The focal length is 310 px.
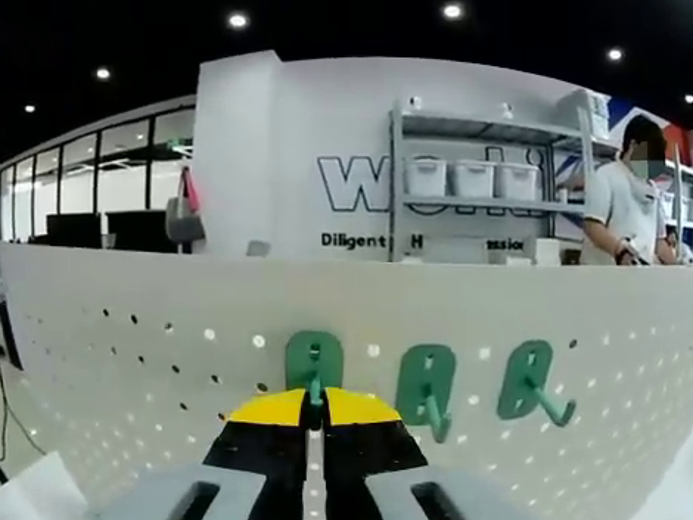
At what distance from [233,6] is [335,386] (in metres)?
2.92

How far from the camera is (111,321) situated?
5.66 inches

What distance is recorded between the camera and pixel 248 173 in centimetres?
231.5

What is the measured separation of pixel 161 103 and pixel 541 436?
426.1cm

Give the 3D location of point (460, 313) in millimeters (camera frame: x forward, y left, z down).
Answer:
(124, -48, 22)

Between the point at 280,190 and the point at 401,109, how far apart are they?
3.989ft

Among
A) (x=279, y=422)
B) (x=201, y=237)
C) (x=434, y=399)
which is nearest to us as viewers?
(x=279, y=422)

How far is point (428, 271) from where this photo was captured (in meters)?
0.12

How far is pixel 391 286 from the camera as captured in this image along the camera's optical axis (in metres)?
0.12

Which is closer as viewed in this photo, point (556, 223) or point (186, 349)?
point (186, 349)

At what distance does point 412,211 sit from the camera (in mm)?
2439

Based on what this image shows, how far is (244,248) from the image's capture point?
7.831ft

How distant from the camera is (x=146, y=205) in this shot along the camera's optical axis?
314.7 centimetres

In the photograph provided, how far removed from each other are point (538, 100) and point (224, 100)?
112.98 inches

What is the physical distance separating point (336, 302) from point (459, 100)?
2777mm

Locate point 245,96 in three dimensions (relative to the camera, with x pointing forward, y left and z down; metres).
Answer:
(2.232, 0.814, -1.359)

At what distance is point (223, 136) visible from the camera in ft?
7.48

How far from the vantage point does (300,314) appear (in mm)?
130

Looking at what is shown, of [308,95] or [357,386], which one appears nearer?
[357,386]

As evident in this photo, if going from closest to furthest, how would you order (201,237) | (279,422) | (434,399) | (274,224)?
1. (279,422)
2. (434,399)
3. (201,237)
4. (274,224)

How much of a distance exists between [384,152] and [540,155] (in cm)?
147.7

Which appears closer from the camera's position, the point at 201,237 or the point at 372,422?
the point at 372,422

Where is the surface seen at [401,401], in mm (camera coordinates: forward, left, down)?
(133, -27, 65)
